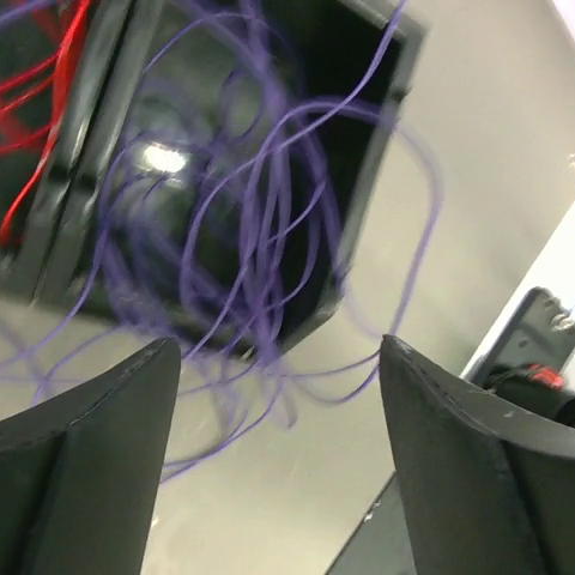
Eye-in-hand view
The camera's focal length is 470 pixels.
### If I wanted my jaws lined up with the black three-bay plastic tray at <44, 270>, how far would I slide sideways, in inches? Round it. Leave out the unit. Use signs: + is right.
-4

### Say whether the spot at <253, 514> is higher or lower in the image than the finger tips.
lower

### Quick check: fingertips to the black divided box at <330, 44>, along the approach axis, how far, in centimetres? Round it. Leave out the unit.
16

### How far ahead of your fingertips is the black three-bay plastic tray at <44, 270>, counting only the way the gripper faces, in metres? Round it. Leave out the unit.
0.04

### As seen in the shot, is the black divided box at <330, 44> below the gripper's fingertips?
no

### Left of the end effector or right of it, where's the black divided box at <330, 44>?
right

